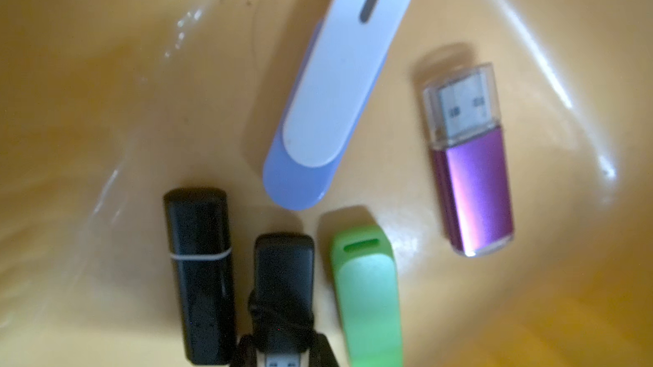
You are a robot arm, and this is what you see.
Q1. Find the depth of the black flash drive near [196, 209].
A1. 0.078 m

Q2. How broad is the black flash drive near [196, 209]?
A2. 0.016 m

Q3. Give me a length estimate for the black flash drive near [196, 209].
A3. 0.056 m

